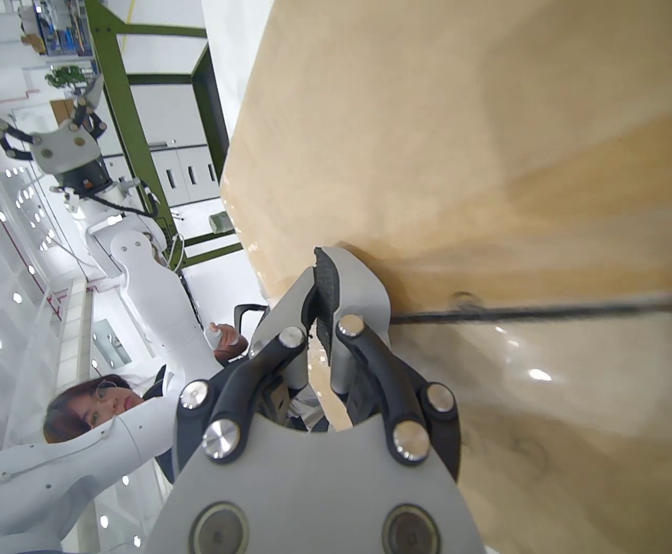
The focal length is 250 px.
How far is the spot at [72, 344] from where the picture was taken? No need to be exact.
roughly 4.6 metres
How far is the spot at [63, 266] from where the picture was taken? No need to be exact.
roughly 5.3 metres
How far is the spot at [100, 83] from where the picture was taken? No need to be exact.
roughly 0.3 metres
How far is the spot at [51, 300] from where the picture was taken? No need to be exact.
roughly 5.1 metres
